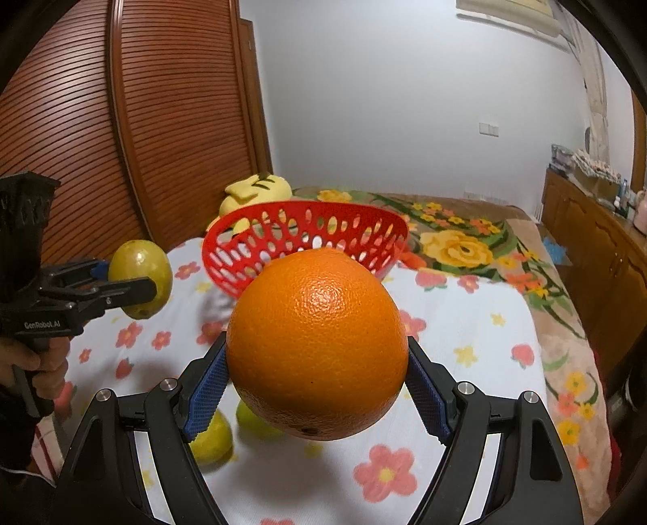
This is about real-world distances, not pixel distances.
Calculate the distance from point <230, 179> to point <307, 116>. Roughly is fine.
It's about 123 centimeters.
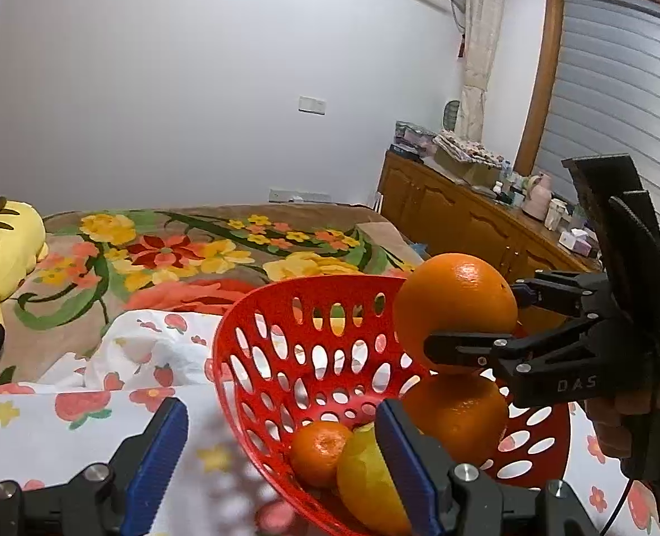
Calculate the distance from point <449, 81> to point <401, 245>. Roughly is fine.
It's about 162 centimeters.
